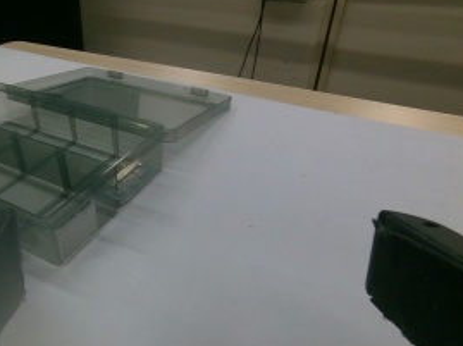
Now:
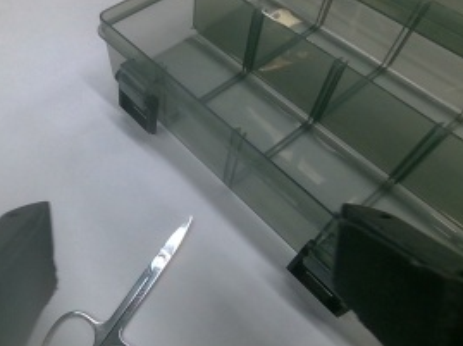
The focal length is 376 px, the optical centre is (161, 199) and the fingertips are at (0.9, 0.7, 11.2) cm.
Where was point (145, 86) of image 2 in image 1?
out of view
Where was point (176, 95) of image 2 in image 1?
out of view
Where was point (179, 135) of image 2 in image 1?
out of view
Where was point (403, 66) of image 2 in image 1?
[81, 137]
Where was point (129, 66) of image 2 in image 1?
out of view
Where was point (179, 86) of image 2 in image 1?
out of view
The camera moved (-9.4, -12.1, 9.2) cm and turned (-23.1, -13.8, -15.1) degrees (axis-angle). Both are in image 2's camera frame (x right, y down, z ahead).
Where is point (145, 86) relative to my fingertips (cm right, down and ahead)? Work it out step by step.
Same point in image 1: out of view, so can't triangulate
Depth: about 17.1 cm
Right of the camera = (x - centre x) * depth / focal length = (145 - 161) * 17.1 / 376 = -0.7 cm
Down from the camera = (y - centre y) * depth / focal length = (86 - 199) * 17.1 / 376 = -5.1 cm
Offset = (right, down, depth) - fingertips = (-0.7, -5.1, 17.1) - (0.9, 0.7, 11.2) = (-1.6, -5.8, 5.9) cm
Between the fingers? no
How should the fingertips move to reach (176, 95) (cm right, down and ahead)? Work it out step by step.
Same point in image 1: out of view, so can't triangulate
Depth: about 16.1 cm
Right of the camera = (x - centre x) * depth / focal length = (176 - 161) * 16.1 / 376 = 0.6 cm
Down from the camera = (y - centre y) * depth / focal length = (95 - 199) * 16.1 / 376 = -4.5 cm
Offset = (right, down, depth) - fingertips = (0.6, -4.5, 16.1) - (0.9, 0.7, 11.2) = (-0.3, -5.2, 4.9) cm
Between the fingers? no
